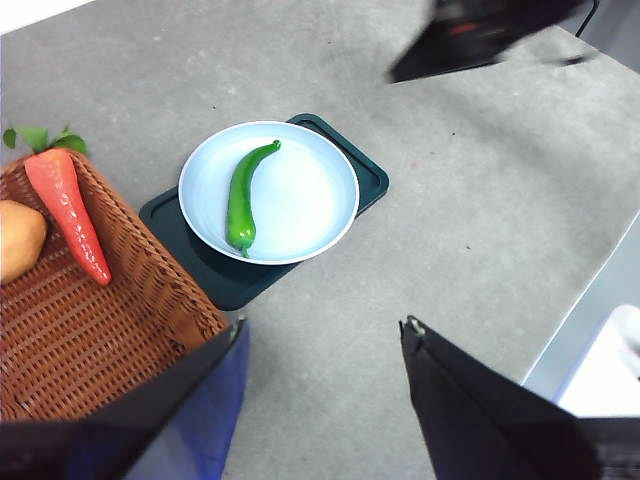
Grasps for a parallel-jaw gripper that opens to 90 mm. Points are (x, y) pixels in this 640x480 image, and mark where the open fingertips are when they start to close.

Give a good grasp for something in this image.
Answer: [[221, 191], [260, 193]]

